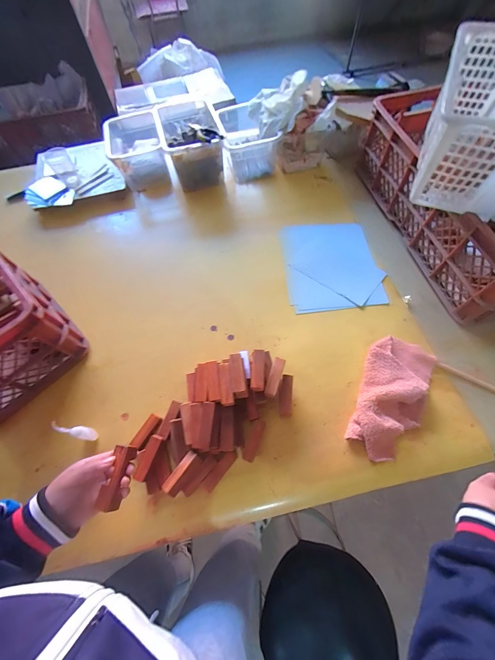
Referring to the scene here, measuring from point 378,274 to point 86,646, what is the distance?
0.773 m

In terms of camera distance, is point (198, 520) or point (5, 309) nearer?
point (198, 520)

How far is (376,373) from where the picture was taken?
0.544m

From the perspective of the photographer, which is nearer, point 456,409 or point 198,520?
point 198,520

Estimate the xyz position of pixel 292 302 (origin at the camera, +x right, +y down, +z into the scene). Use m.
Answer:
(0.113, -0.070, 0.652)

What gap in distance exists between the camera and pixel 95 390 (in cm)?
57.0

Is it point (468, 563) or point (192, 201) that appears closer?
point (468, 563)

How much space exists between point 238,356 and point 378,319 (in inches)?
14.19

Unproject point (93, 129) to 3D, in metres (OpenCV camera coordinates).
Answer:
(-0.689, -0.897, 1.158)

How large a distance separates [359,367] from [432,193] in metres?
0.375

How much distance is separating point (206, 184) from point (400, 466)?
3.088ft

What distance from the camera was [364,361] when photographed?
57.1cm

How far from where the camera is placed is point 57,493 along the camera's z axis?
0.311 meters

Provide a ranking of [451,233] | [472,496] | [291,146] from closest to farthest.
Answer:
[472,496], [451,233], [291,146]

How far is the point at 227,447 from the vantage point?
18.27 inches

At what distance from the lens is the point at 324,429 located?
1.705 ft

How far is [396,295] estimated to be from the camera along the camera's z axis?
65.1cm

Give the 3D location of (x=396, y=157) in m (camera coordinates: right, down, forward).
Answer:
(0.396, -0.459, 0.690)

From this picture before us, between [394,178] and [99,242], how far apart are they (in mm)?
893

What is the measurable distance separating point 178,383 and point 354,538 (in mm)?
957

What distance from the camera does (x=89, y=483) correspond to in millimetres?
342

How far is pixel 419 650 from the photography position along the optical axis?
0.251 metres

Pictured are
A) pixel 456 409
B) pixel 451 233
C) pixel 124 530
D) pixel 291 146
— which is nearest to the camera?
pixel 124 530
